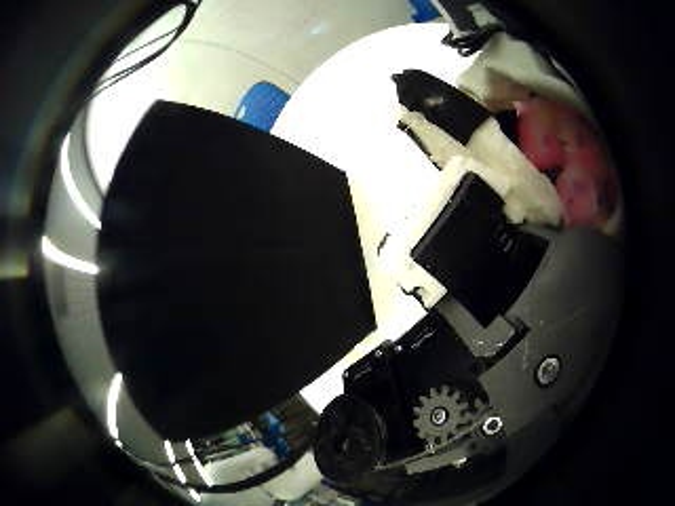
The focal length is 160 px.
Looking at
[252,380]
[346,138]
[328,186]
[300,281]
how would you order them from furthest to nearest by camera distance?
[346,138], [328,186], [300,281], [252,380]

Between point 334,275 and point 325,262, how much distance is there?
0.74 inches

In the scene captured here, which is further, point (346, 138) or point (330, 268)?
point (346, 138)

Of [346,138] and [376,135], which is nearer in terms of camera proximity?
[376,135]

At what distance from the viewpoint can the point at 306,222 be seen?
16.2 centimetres

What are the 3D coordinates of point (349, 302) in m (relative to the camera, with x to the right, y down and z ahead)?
(0.017, 0.065, 0.186)

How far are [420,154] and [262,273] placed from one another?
0.24 metres

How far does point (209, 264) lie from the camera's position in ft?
0.28

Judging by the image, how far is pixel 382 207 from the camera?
22.0 cm

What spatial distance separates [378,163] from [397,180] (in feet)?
0.15

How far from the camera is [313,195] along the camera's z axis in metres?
0.18

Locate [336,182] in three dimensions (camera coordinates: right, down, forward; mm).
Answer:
(1, -101, 226)

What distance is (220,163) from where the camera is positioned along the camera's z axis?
99mm

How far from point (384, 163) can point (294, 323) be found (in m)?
0.24

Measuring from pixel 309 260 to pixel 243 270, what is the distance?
64 mm

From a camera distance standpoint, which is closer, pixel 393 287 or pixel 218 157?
pixel 218 157

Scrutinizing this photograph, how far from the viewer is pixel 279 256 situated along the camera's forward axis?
12.8 centimetres

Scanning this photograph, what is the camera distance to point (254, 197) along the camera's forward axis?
11.9 cm

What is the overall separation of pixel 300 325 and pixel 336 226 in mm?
126

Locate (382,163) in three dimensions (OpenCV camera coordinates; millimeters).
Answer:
(72, -132, 218)

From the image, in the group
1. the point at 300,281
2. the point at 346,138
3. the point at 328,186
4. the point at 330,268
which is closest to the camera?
the point at 300,281

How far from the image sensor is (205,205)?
0.09 m

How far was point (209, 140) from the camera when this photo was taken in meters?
0.09
